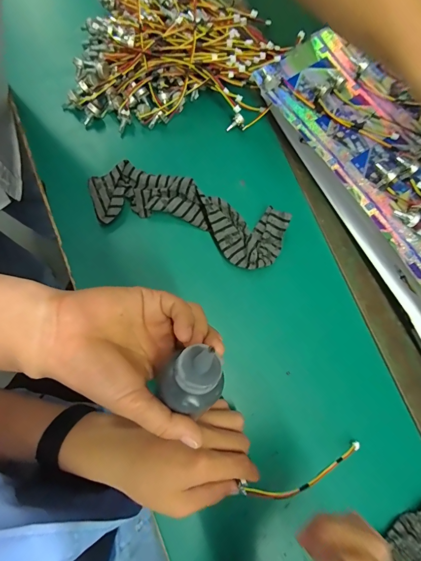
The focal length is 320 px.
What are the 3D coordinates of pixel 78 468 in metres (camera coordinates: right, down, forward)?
(-0.117, 0.167, 0.289)

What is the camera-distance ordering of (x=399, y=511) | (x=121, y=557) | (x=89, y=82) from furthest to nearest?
(x=89, y=82) → (x=399, y=511) → (x=121, y=557)

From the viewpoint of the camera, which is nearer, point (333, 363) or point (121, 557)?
point (121, 557)

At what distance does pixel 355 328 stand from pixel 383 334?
1.31 inches

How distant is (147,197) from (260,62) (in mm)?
222

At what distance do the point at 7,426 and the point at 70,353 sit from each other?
0.171m

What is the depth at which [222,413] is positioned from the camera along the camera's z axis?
12.45 inches

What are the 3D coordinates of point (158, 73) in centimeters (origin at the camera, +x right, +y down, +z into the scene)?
(-6.3, -25.2, 39.4)

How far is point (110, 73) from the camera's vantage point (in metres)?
0.387

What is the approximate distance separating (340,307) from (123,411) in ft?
1.066

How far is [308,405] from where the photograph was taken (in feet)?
1.355

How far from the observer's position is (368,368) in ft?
1.299

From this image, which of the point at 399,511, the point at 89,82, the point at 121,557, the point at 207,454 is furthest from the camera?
the point at 89,82

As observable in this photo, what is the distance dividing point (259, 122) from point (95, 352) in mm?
359

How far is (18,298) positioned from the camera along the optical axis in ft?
0.666

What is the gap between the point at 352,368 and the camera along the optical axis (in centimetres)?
40.6

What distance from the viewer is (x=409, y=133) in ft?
1.237

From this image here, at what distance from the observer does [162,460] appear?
277 millimetres

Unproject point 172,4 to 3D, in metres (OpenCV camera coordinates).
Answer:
(-0.049, -0.350, 0.412)

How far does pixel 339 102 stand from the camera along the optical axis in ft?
1.286

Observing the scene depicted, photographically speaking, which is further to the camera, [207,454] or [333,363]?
[333,363]

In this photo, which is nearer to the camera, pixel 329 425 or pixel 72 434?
pixel 72 434

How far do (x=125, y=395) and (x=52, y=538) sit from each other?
0.370 feet
